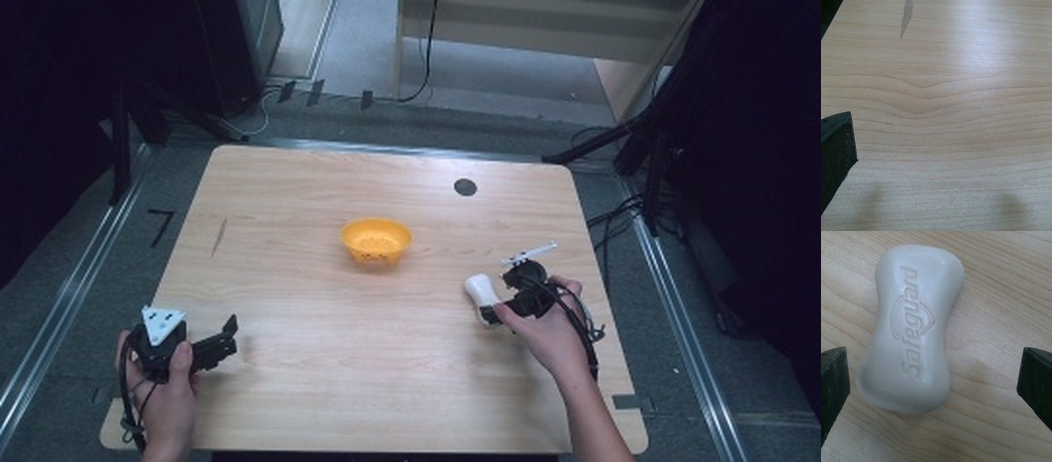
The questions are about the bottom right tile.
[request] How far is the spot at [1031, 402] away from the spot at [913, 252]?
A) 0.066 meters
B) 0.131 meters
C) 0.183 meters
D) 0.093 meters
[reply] D
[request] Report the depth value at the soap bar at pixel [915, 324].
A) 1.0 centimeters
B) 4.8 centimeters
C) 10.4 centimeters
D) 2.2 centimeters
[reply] C
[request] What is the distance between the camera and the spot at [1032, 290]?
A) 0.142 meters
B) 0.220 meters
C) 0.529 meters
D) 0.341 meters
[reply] A
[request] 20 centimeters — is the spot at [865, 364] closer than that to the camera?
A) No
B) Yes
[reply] B
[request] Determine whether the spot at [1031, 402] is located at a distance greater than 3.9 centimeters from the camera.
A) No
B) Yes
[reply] B
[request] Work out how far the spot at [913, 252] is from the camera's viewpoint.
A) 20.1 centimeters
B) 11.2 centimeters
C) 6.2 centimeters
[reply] B
